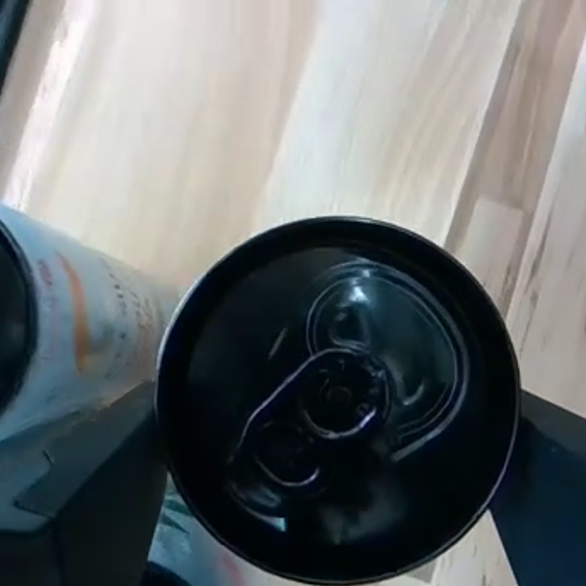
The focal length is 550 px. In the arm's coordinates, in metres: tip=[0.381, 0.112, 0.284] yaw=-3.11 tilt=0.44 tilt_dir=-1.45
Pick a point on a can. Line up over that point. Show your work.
Can: pixel (338, 397)
Where the gripper would land: (315, 407)
Offset right in the image: about 0.004 m
Offset up in the image: about 0.003 m
Image right, in the arm's axes = (cos(yaw), sin(yaw)) = (cos(-3.11), sin(-3.11)) = (-1.000, -0.032)
Image up, in the arm's axes = (-sin(yaw), cos(yaw)) = (0.032, -1.000)
Move = offset right * image right + offset up * image up = 0.004 * (-1.000, -0.032) + 0.003 * (0.032, -1.000) = (-0.004, -0.003) m
Goal = tip + move = (0.381, 0.112) + (-0.004, -0.003) = (0.377, 0.109) m
Distance to move = sqrt((-0.004)^2 + (-0.003)^2) = 0.005 m
Lined up already (within 0.02 m)? 0.005 < 0.02, so yes
